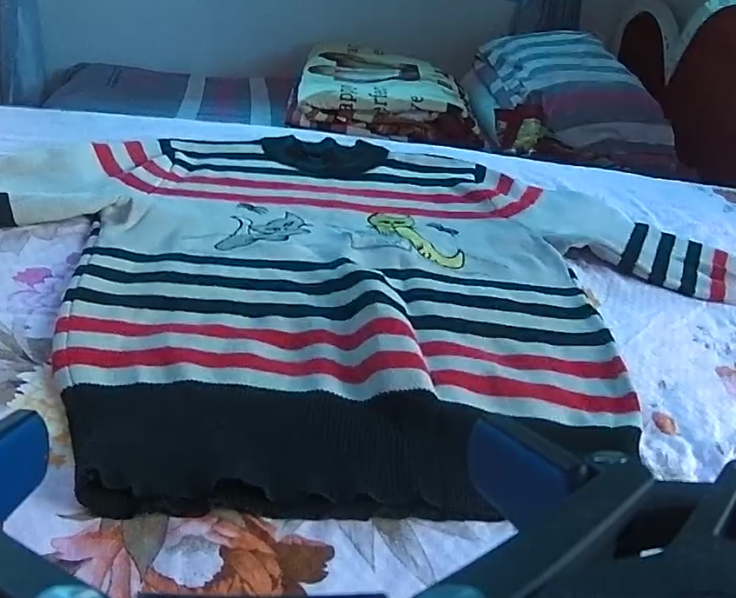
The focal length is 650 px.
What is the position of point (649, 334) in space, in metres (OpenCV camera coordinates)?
(0.258, 0.034, 0.545)

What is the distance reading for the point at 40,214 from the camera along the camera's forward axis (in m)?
0.517

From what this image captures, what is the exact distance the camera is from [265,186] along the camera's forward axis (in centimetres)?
66.5

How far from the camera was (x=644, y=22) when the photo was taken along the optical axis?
199.3cm

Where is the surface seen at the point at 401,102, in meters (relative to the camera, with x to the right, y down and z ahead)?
(0.091, -0.492, 1.566)

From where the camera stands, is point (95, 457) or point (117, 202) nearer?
point (95, 457)

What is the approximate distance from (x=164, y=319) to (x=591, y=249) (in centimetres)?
44.0

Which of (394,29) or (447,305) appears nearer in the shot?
(447,305)

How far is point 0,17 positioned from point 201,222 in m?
1.676

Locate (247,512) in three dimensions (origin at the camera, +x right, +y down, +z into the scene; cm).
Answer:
(-6.0, 11.2, 31.8)

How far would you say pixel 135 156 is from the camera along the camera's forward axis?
2.201 ft

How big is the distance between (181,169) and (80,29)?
1.622m

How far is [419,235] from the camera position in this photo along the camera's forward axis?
0.631 m

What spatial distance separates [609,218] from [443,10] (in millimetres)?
1645

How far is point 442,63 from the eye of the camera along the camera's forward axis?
2.171 meters

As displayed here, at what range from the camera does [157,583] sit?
0.890 ft

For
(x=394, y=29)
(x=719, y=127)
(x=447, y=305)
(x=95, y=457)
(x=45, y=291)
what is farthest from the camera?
(x=394, y=29)

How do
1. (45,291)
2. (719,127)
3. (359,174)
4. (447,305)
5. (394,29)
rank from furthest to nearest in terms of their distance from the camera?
(394,29) → (719,127) → (359,174) → (447,305) → (45,291)

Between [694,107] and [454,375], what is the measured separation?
1.765 meters

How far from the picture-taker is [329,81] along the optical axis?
1.659 m

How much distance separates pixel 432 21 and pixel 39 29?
1.364m

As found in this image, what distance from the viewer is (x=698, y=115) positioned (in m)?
1.753

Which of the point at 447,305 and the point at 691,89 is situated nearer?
the point at 447,305
